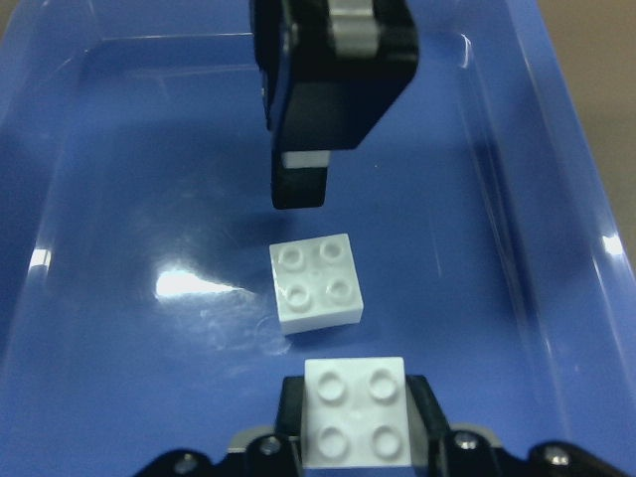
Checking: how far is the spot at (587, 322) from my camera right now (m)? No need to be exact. 0.17
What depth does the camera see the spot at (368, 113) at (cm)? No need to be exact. 12
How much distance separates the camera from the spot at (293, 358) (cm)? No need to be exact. 18
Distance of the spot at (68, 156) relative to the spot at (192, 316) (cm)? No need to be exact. 11
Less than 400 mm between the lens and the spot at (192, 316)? Yep.
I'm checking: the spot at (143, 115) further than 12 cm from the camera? Yep.
